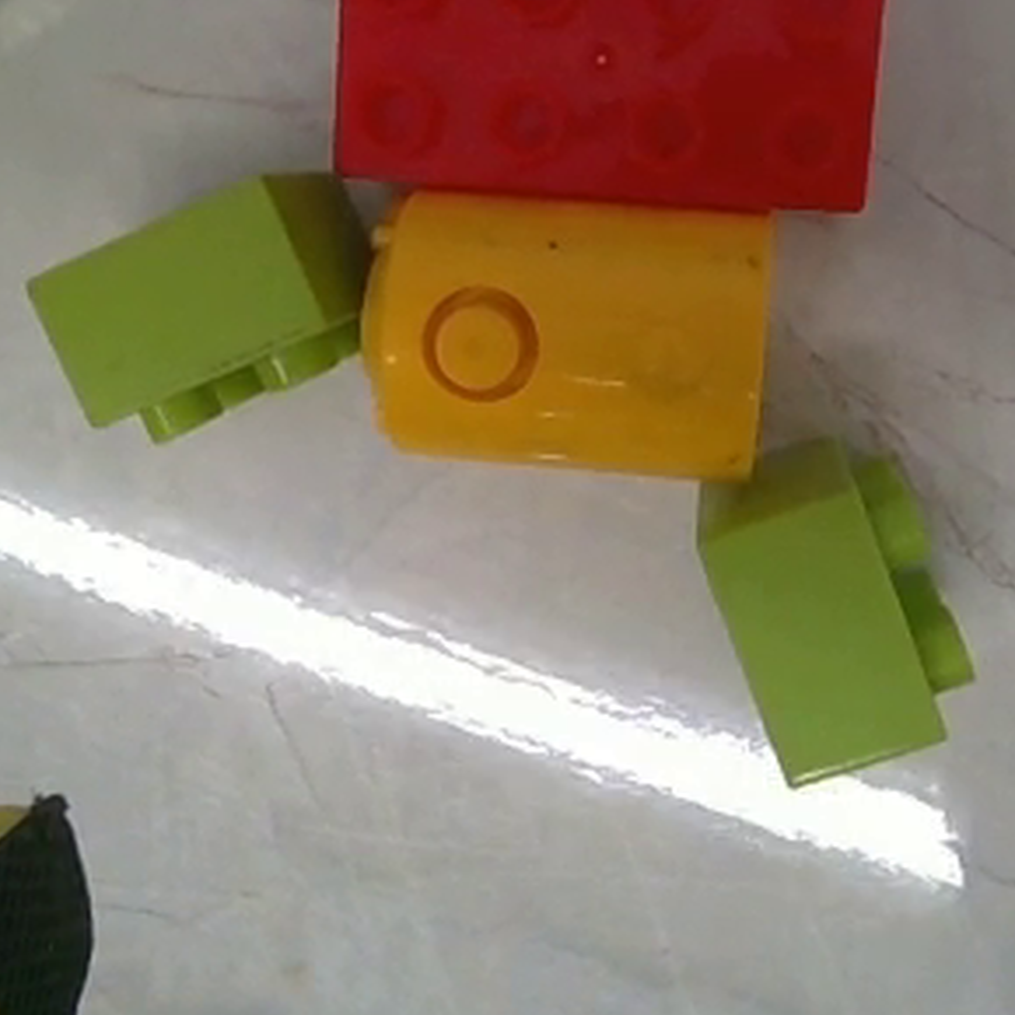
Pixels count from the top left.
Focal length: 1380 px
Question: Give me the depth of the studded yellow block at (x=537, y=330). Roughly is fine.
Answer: Around 15 cm.

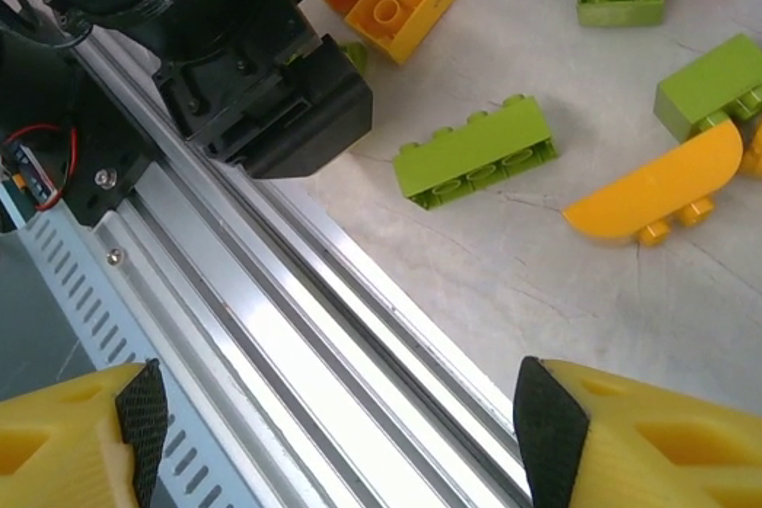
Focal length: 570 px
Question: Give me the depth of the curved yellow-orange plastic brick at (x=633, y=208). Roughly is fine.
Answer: Around 20 cm.

